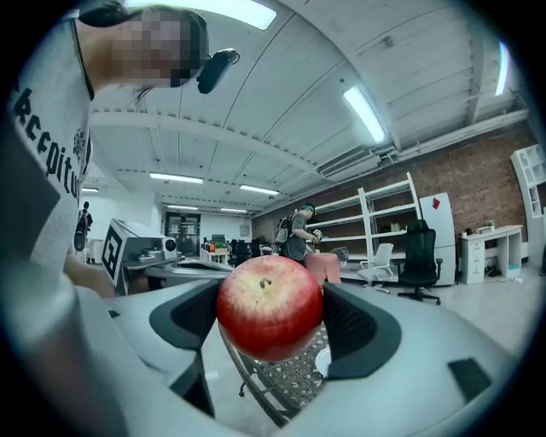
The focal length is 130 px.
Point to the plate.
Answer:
(322, 363)

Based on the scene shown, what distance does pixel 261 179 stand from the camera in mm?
3629

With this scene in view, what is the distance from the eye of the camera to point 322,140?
207.4 centimetres

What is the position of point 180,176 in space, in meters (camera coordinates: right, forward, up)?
(-1.977, 2.444, 1.033)

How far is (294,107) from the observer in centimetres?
143.0

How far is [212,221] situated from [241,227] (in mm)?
1271

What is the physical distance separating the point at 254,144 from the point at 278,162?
0.900 m

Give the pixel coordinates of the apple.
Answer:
(270, 307)

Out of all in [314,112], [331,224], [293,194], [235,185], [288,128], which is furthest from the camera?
[293,194]

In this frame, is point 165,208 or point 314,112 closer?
point 314,112

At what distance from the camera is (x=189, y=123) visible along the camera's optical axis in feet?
4.728

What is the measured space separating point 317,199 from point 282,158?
78.38 inches

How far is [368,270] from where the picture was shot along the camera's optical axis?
1690mm

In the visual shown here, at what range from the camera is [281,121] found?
168.7 cm

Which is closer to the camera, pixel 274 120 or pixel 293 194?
pixel 274 120

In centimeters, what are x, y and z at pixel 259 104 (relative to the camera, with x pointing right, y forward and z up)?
(-13.6, 138.0, 158.9)

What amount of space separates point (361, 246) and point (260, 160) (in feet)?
9.812

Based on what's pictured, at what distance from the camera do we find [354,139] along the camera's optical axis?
76.96 inches

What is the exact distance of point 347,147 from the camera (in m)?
2.192
